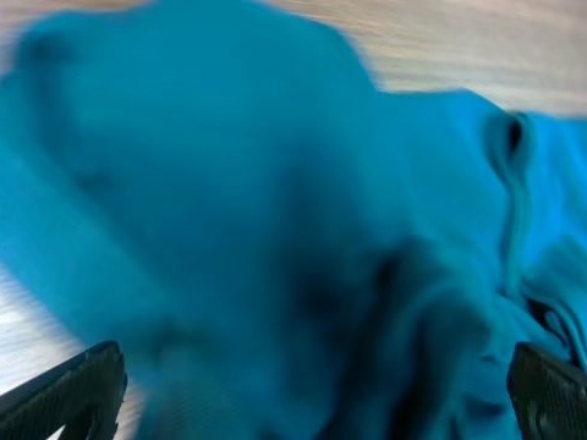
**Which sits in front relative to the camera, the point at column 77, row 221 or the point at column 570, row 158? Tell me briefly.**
Closer: the point at column 77, row 221

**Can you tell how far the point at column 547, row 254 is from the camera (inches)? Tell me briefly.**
Close to 9.2 in.

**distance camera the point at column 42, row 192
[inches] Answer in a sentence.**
I'd estimate 5.0 in.

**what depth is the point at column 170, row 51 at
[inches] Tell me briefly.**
Estimated at 5.2 in.

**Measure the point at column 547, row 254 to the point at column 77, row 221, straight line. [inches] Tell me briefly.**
Approximately 9.8 in.

